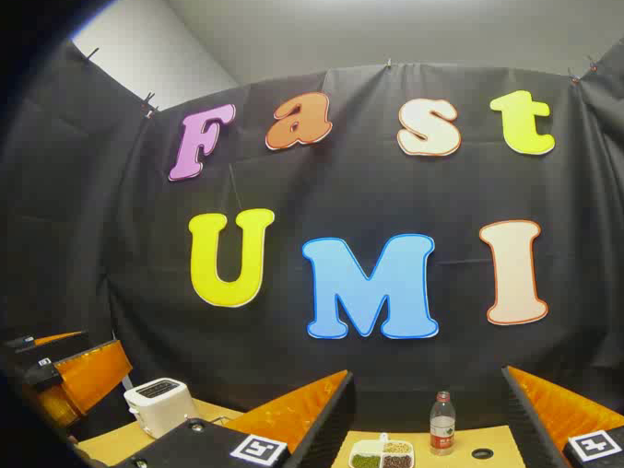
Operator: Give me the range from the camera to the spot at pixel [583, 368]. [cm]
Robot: 44.5 cm
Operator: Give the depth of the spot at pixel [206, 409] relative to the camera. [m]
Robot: 0.816 m
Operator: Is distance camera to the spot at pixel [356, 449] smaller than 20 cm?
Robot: no
